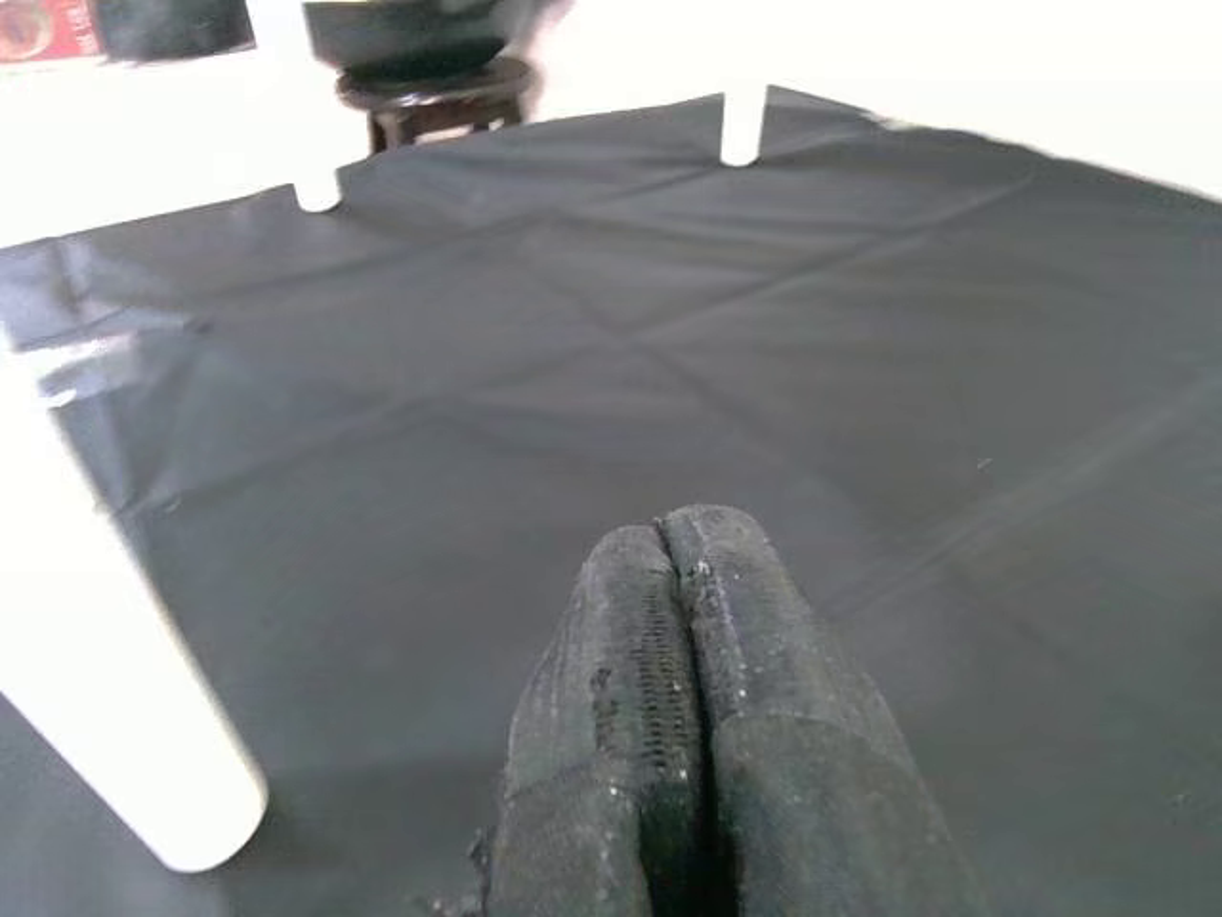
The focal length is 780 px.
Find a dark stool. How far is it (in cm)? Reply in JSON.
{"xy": [409, 109], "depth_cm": 96.0}
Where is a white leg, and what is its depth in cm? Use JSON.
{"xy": [739, 142], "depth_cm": 71.2}
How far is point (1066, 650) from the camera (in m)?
0.271
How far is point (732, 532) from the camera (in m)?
0.083
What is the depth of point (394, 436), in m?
0.375
